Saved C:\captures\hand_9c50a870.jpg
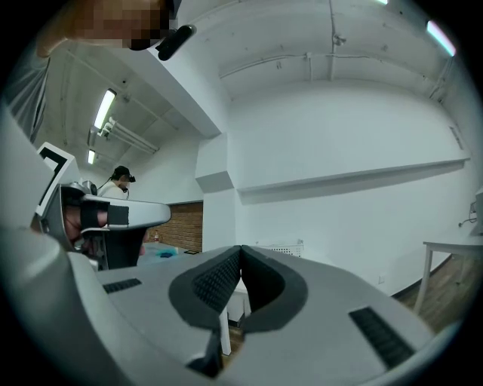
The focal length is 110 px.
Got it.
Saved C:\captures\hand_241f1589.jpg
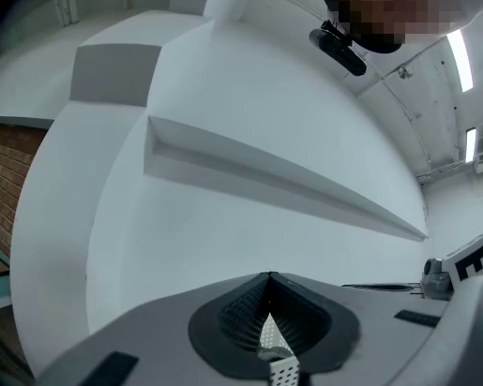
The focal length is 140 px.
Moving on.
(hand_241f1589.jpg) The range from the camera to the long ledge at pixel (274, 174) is 63.2 cm.
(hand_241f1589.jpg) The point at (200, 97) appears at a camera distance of 48.3 cm.
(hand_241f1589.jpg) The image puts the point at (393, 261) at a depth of 86.7 cm.
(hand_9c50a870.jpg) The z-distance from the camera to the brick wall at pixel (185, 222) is 140.6 cm.
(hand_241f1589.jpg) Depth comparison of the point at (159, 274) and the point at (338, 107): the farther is the point at (338, 107).
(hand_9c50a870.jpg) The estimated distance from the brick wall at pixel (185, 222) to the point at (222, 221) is 70.3 cm.
